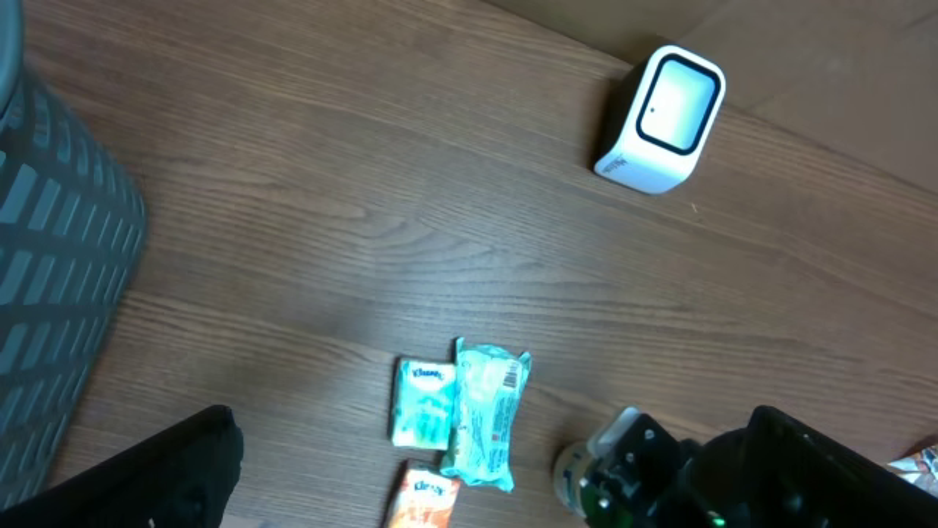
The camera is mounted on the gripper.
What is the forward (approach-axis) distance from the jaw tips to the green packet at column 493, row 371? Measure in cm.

The remaining forward travel before the fingers are even with the green packet at column 493, row 371 is 28.5 cm.

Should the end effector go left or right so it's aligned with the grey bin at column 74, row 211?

Relative to the gripper, the grey bin at column 74, row 211 is on the left.

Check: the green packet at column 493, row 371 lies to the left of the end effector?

no

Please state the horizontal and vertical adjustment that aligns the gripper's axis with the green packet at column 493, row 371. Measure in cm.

The sideways and vertical offset from the gripper's axis to the green packet at column 493, row 371 is 2.1 cm right and 21.2 cm down.

